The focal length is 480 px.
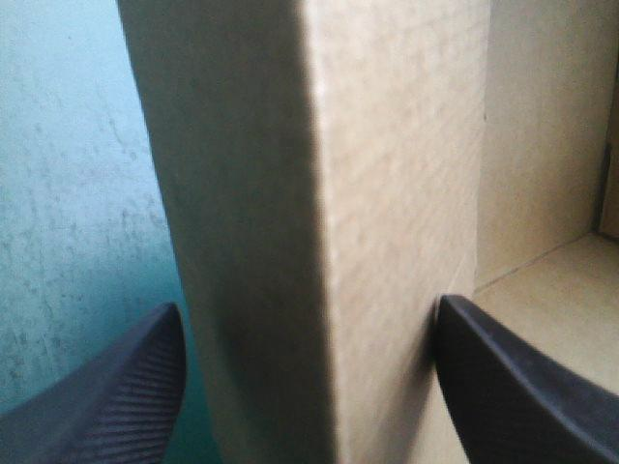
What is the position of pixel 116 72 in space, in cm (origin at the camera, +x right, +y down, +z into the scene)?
(-14.6, -10.5, 37.1)

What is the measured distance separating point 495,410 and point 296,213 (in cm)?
5.3

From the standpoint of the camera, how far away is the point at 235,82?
7.5 cm

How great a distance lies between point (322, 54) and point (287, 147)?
14mm

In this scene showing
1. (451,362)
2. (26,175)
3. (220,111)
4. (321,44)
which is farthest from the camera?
(26,175)

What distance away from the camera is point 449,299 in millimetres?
112

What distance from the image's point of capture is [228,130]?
0.267ft

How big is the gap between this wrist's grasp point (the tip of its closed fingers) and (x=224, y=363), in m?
0.023

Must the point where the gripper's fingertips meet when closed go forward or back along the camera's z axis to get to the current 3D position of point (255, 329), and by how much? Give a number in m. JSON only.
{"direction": "back", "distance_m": 0.024}

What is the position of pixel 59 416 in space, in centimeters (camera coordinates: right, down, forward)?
(-3.6, 3.1, 7.2)

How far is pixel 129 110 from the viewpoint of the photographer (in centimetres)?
36.6

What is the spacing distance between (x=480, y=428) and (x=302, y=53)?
7.9cm

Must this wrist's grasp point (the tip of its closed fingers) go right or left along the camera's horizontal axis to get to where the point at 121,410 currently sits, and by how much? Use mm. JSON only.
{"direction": "left", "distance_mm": 33}

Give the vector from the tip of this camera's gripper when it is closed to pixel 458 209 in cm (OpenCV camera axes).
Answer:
(4.1, -3.1, 1.4)

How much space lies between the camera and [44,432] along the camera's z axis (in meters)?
0.067

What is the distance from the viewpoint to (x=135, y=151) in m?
0.358

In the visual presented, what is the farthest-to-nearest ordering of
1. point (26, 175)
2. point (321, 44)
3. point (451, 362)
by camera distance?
point (26, 175), point (451, 362), point (321, 44)

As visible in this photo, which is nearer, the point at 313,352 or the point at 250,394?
the point at 313,352

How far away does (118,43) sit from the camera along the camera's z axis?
0.380m

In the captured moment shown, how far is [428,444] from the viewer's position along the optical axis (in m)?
0.131

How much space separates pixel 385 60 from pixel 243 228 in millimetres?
38

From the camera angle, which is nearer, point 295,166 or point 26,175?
point 295,166

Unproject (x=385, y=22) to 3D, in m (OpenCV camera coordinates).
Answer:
(0.013, -0.030, 0.076)

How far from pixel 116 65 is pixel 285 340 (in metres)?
0.348

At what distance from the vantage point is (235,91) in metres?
0.076

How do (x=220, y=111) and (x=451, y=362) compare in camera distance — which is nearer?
(x=220, y=111)

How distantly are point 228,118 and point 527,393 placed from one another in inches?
2.56
